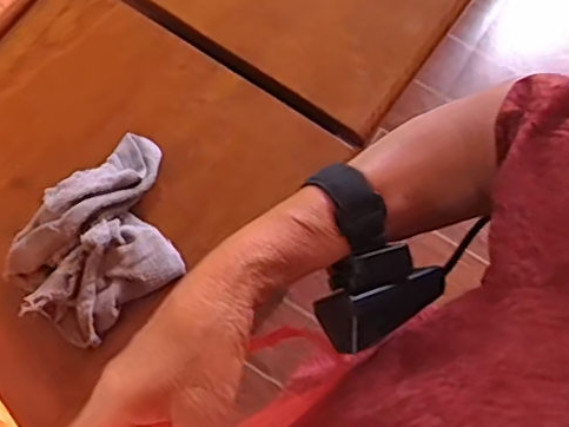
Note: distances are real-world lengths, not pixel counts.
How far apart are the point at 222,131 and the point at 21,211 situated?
209mm

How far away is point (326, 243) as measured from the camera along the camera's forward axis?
1.120 feet

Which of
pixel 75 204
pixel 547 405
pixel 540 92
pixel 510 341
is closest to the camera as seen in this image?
pixel 547 405

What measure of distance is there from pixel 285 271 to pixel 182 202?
1.071ft

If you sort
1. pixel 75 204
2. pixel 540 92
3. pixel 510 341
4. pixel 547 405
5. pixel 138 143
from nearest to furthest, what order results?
pixel 547 405
pixel 510 341
pixel 540 92
pixel 75 204
pixel 138 143

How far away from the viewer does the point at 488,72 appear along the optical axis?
1.31 m

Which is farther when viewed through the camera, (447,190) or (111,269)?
(111,269)

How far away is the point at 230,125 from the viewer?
667 mm

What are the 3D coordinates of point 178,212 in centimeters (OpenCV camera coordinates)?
(-10.1, -0.1, 63.9)

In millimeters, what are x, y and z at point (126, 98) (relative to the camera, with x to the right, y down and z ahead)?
(-157, -114, 664)

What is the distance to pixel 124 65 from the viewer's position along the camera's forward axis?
2.194 ft

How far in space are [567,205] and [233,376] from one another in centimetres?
16.3

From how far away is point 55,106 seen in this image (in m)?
0.66

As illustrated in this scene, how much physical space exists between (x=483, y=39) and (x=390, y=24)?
691 mm

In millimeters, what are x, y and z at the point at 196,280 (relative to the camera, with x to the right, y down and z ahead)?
(-42, 32, 321)

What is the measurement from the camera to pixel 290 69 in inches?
26.96

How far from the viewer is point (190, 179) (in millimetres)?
649

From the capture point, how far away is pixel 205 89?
675 millimetres

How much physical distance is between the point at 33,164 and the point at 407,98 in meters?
0.84

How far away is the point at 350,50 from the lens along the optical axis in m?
0.68

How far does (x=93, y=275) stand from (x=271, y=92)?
25.5 cm

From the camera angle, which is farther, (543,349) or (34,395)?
(34,395)

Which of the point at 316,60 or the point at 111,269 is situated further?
the point at 316,60
